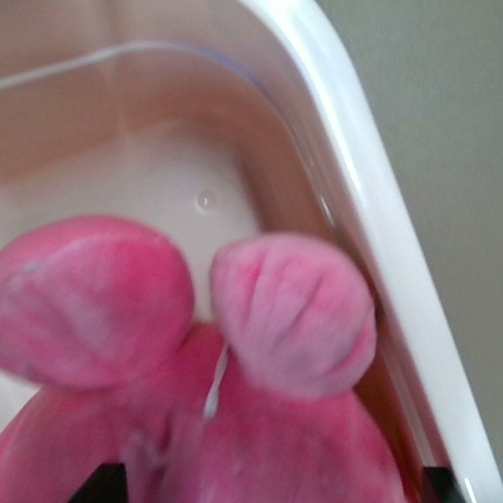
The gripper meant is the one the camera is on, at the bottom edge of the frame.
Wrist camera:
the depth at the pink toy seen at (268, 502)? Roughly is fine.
6 inches

